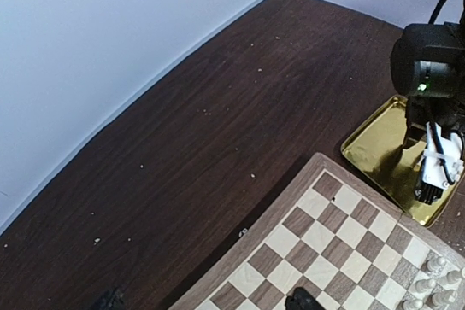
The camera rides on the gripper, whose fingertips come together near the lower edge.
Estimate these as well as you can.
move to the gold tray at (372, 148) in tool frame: 0.249 m right, 0.061 m down, 0.290 m forward
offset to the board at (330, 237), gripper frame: 0.147 m right, 0.129 m down, 0.178 m forward
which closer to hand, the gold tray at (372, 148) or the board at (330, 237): board
